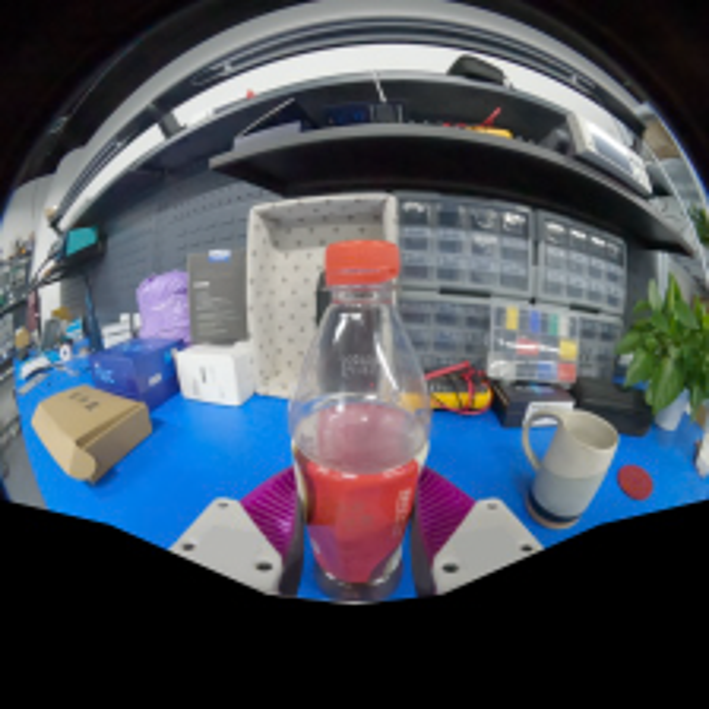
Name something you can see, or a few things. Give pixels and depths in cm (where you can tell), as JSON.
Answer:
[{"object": "blue container", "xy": [134, 371], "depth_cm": 37.5}, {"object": "green leafy plant", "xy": [672, 343]}, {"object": "pale patterned box", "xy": [286, 286], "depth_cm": 52.1}, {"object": "white box", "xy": [219, 371], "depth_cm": 45.1}, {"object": "white mug", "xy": [571, 463], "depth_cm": 17.1}, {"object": "tan box", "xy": [90, 435]}]

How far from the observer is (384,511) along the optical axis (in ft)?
0.315

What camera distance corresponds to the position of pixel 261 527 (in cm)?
8.1

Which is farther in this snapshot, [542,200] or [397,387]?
[542,200]

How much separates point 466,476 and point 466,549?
26.3 centimetres

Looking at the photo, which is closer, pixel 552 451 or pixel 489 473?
pixel 552 451

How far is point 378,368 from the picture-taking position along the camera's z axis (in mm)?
88

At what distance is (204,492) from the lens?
9.90 inches

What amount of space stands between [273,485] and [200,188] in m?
0.957

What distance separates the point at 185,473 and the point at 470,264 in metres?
0.563

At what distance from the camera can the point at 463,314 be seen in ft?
1.596

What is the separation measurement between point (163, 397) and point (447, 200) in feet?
2.211

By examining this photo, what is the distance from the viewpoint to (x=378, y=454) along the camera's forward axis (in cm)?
8.8

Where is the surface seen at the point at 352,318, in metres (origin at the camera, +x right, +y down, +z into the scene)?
(-0.001, -0.011, 0.090)

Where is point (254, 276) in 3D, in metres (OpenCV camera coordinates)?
(-0.180, -0.135, 0.455)

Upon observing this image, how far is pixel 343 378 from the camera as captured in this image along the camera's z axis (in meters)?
0.088

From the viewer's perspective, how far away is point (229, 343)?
52.9 cm

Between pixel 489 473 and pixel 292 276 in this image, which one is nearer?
pixel 489 473
